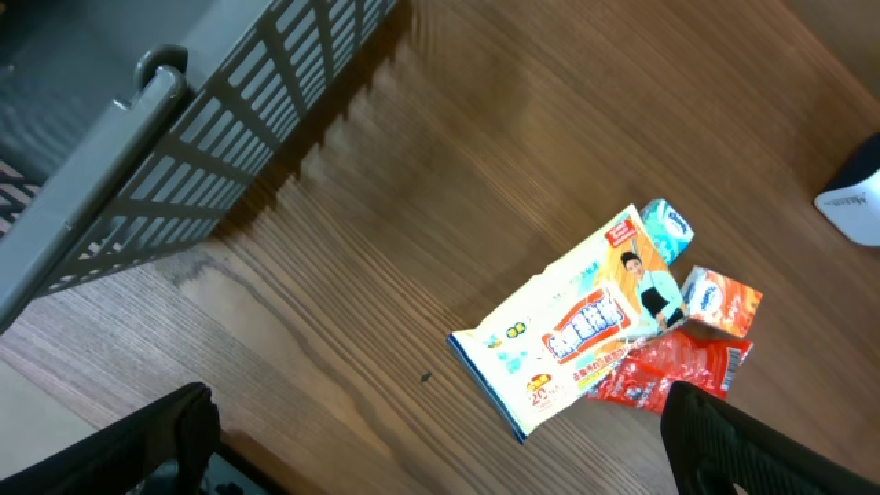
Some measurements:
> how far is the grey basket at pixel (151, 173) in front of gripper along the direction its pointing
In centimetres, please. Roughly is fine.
About 13 centimetres.
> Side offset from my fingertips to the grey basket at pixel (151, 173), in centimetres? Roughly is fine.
From here, 13 centimetres left.
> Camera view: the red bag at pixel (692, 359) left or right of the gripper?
Looks like right.
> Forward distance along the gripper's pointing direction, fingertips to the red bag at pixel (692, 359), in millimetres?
About 276 millimetres.
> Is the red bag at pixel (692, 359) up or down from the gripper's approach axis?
Move the gripper down.
